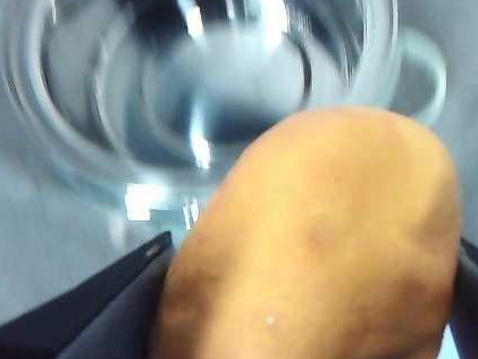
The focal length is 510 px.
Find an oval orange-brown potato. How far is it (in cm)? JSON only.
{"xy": [313, 266], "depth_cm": 9.2}
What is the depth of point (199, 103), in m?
0.391
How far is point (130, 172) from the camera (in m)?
0.272
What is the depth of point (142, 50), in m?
0.377
